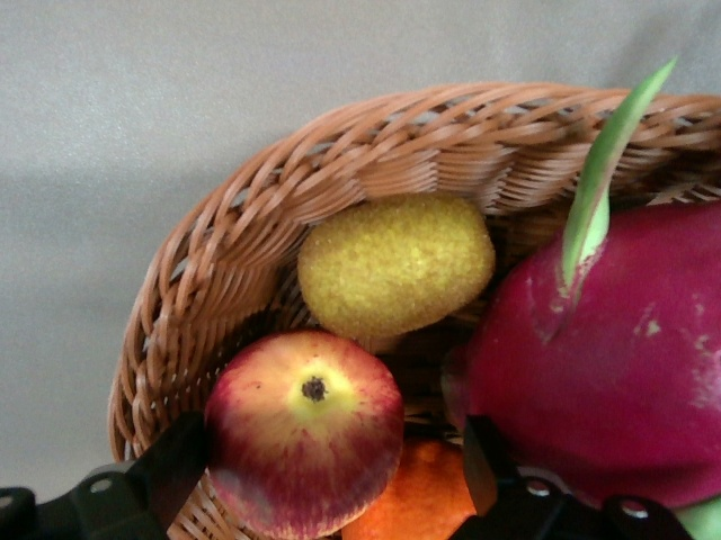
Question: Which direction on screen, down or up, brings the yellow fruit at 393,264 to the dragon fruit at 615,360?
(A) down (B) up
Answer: A

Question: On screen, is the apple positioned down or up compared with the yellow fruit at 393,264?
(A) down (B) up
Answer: A

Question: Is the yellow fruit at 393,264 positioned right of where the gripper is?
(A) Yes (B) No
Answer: A

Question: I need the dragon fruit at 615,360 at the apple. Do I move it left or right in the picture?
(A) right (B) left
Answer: B

